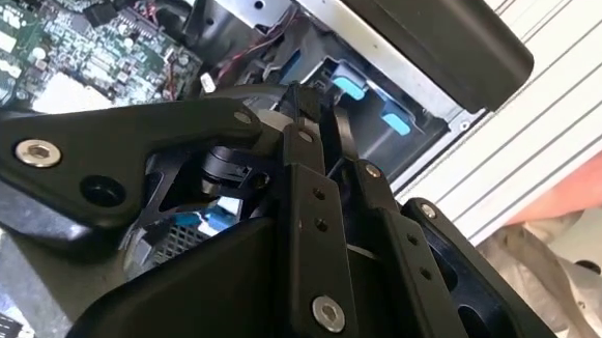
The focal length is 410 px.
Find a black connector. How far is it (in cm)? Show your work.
Location: (101, 13)
Opposite edges: (87, 20), (113, 7)
Size in the image = √((113 - 87)² + (20 - 7)²) = 29 px
True size ≈ 1.9 cm
Distance = focal length · true size / size in the image = 410 · 1.9 / 29 = 26.9 cm
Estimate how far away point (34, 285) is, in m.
0.061
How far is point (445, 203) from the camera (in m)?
0.443
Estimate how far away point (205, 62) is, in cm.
32.4
